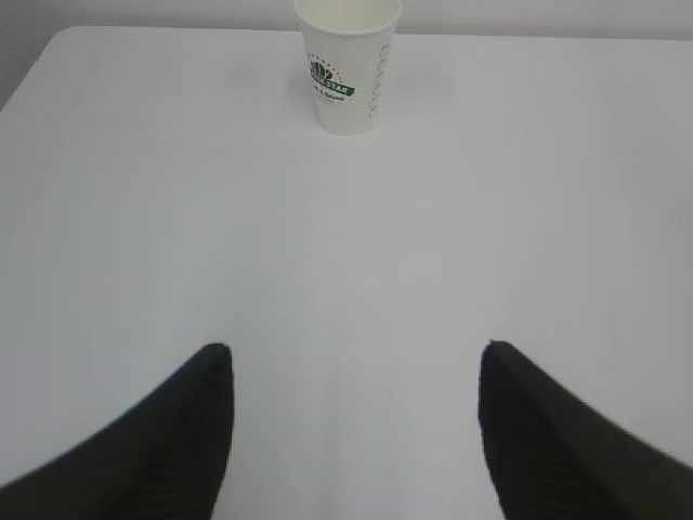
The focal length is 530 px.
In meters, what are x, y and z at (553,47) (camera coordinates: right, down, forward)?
(0.239, -0.226, 0.620)

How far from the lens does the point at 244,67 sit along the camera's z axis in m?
0.598

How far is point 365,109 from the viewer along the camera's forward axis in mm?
507

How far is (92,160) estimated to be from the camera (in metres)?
0.503

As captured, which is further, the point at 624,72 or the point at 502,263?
the point at 624,72

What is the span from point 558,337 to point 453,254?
0.330 feet

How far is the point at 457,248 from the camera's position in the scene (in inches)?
17.25

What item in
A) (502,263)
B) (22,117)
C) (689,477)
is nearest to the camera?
(689,477)

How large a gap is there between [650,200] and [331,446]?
13.63 inches

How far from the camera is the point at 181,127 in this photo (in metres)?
0.533

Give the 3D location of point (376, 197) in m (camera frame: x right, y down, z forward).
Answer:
(0.026, -0.040, 0.474)

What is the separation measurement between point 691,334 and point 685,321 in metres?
0.011

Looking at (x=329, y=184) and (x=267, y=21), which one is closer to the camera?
(x=329, y=184)

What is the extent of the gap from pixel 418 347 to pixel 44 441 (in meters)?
0.251

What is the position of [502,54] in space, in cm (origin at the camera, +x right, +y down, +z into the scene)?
(17.8, -21.4, 61.1)

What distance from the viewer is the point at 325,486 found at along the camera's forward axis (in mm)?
324

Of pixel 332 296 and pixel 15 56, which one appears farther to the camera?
pixel 15 56

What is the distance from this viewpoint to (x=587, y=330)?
1.277 ft

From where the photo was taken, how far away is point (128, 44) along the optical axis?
0.625 meters

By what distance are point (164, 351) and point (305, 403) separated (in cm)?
10.9

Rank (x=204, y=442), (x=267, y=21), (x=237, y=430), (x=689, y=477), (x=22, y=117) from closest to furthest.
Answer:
(x=689, y=477) → (x=204, y=442) → (x=237, y=430) → (x=22, y=117) → (x=267, y=21)

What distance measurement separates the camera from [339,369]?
371mm

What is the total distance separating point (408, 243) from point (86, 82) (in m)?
0.399
